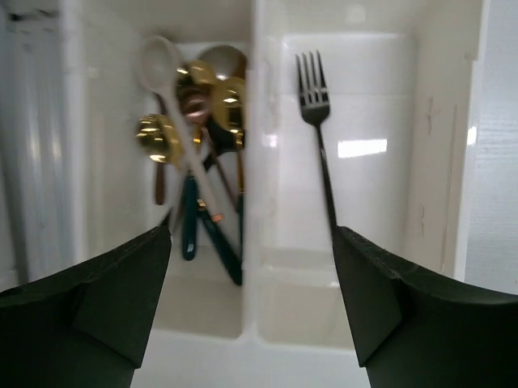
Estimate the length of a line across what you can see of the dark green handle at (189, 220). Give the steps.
True size ≈ 8.4 cm
Edges: (188, 260), (191, 174)
Size in pixels = √((191 - 188)² + (260 - 174)²) = 86 px
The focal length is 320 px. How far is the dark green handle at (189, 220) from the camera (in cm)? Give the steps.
Depth = focal length × true size / size in pixels = 320 × 8.4 / 86 = 31.3 cm
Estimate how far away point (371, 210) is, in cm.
29.5
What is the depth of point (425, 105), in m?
0.262
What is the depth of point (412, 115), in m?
0.284
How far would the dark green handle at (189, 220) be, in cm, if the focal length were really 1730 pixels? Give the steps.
Depth = focal length × true size / size in pixels = 1730 × 8.4 / 86 = 169.0 cm
